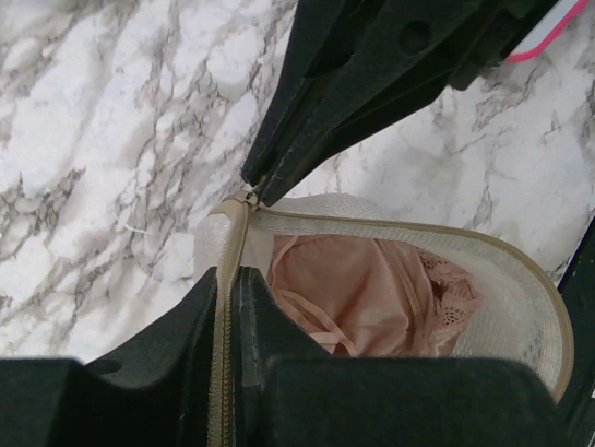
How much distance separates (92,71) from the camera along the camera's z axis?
16.85 inches

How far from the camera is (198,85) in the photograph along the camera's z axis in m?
0.43

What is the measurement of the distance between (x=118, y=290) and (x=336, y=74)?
29.0cm

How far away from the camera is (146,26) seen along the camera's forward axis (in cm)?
44.5

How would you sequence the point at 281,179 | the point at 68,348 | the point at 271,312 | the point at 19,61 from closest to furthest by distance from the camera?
the point at 271,312
the point at 281,179
the point at 68,348
the point at 19,61

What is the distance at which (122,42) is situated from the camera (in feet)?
1.44

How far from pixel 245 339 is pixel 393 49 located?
0.274 ft

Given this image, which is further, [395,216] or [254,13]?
[254,13]

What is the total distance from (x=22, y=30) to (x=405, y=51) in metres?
0.46

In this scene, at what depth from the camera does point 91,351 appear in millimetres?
352

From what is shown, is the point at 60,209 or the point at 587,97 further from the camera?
the point at 587,97

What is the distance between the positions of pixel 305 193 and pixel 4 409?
36.8 cm

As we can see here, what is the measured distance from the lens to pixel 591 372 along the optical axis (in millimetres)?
364

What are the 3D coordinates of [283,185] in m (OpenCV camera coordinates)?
(-0.005, -0.013, 0.166)

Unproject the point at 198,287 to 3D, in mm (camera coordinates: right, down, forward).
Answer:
(-26, 17, 120)

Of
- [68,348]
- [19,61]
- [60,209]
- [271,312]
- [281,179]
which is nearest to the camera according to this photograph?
[271,312]

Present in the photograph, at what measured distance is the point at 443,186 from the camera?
40.4 cm

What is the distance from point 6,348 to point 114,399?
38.7 cm

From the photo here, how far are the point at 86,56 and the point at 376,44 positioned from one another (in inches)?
15.57

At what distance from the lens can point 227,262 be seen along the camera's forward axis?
142 mm

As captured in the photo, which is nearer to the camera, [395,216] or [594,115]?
[395,216]

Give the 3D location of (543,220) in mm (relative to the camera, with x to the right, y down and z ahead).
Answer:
(196, -3, 398)

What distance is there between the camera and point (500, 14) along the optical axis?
139 millimetres
